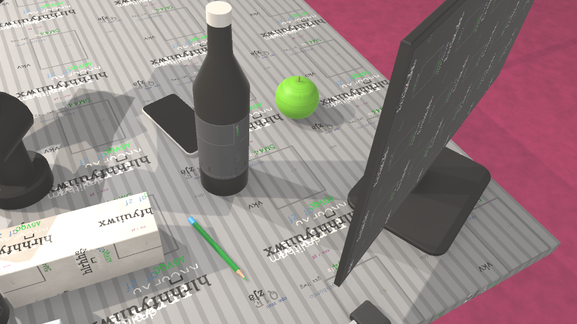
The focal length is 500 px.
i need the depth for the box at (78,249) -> ~60.0 centimetres
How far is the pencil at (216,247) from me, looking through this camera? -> ~69.5 centimetres
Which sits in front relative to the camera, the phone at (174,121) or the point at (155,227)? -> the point at (155,227)
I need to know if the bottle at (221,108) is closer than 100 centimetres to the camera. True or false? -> true
